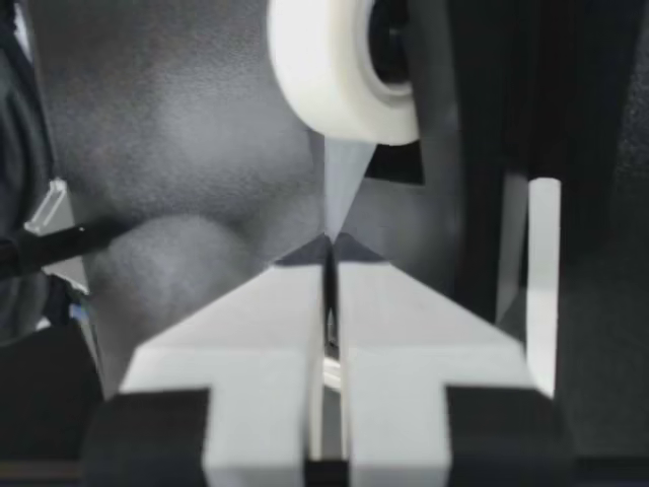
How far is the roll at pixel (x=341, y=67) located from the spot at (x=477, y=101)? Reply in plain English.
Going straight from the roll at pixel (x=341, y=67) to the spot at (x=477, y=101) covers 3.4 cm.
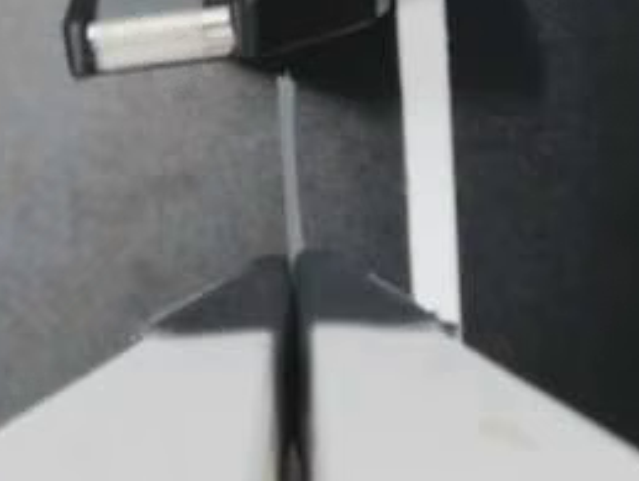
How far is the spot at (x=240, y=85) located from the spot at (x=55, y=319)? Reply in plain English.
Going straight from the spot at (x=240, y=85) to the spot at (x=55, y=319) covers 6.6 cm.
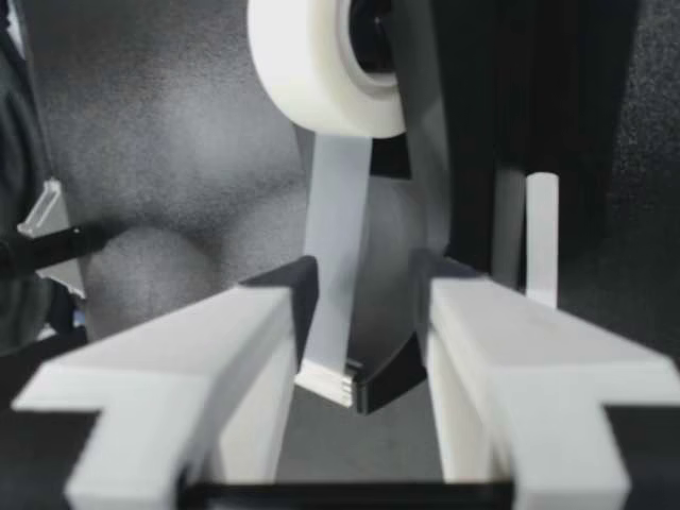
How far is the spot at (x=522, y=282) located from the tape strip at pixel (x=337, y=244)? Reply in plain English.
Going straight from the spot at (x=522, y=282) to the tape strip at pixel (x=337, y=244) covers 6.9 cm.
